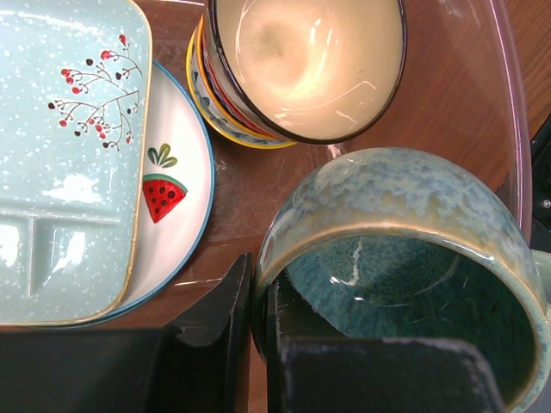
### farther from camera: the mug at pixel <405, 206> than the divided tray at pixel <69, 129>? Reply YES or NO.
NO

### How far is the watermelon-marked plate at pixel <172, 189> from me, looking through this camera?
0.254 m

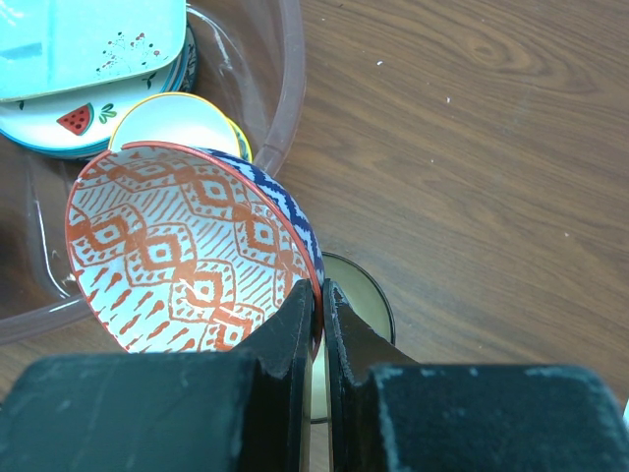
### farther from camera: the spot at pixel <120, 326> than the fruit-marked plate at pixel <59, 130>? Reply YES or NO.
NO

### How far is the spot at pixel <25, 290> from me, looking through this camera?
0.370 m

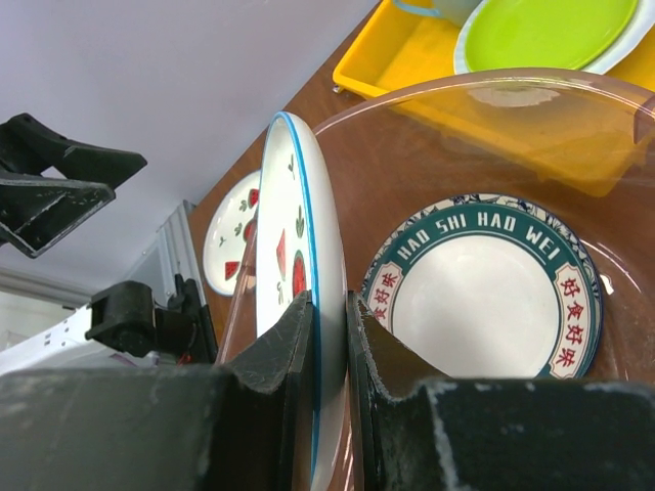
### farther from camera: the spot at pixel <329, 277> than the spot at pixel <71, 51>? Reply YES or NO.
NO

### How far is the spot at pixel <229, 184> from me, looking through this camera?
0.718 m

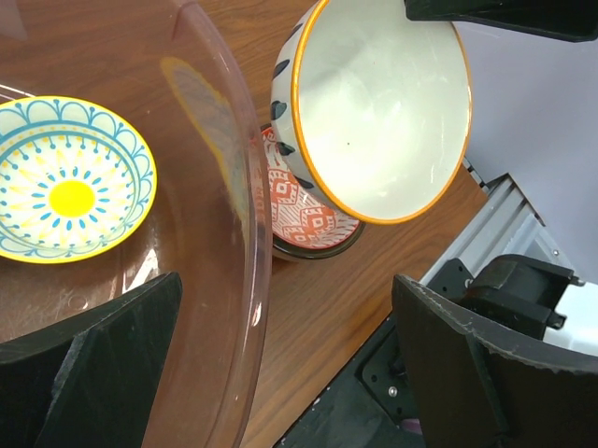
### farther from camera: the small yellow-inside bowl at pixel <70, 182> than the held bowl at pixel <383, 103>? Reply YES or NO.
YES

### How far is the spot at pixel <106, 337> from me, looking through this camera?
0.093 m

